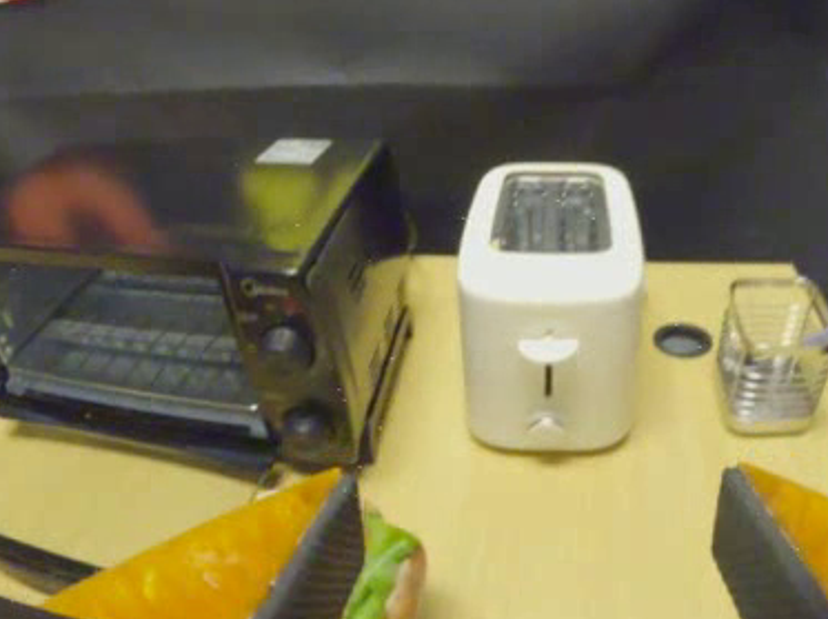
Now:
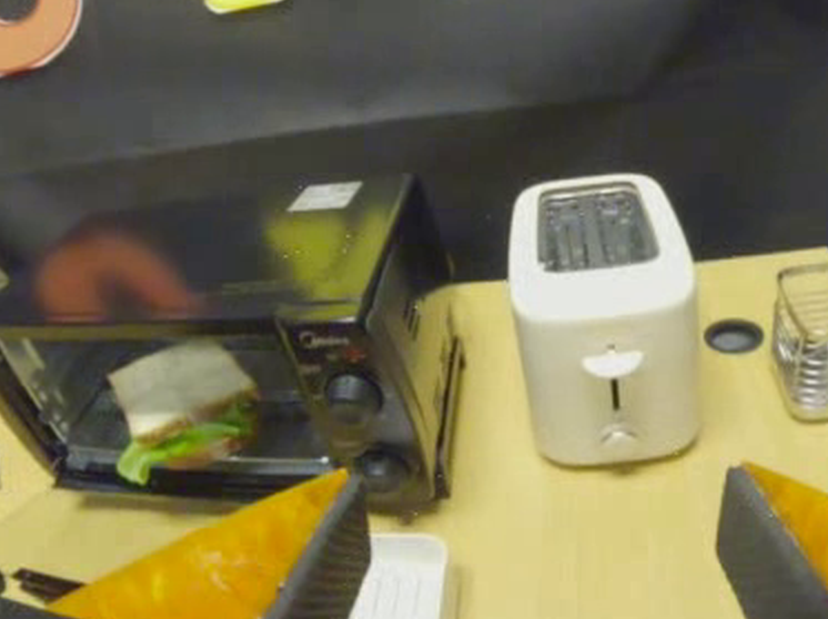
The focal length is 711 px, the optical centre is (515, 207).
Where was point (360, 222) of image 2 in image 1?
[330, 182]
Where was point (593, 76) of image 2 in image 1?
[581, 66]
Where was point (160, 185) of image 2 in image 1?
[141, 128]
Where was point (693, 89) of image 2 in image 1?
[677, 91]
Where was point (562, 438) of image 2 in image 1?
[491, 418]
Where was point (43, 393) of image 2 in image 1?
out of view
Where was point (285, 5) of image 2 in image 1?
out of view
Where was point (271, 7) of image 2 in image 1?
out of view
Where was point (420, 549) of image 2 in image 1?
hidden
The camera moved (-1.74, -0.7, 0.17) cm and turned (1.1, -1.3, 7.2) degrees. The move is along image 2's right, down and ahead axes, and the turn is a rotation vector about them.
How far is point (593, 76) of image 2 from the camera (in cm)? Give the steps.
Match in image 1: (581, 66)
Lens distortion: too large to triangulate
Estimated depth ≈ 74.2 cm
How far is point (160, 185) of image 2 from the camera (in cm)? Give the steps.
Match in image 1: (141, 128)
Lens distortion: too large to triangulate
Estimated depth ≈ 82.1 cm
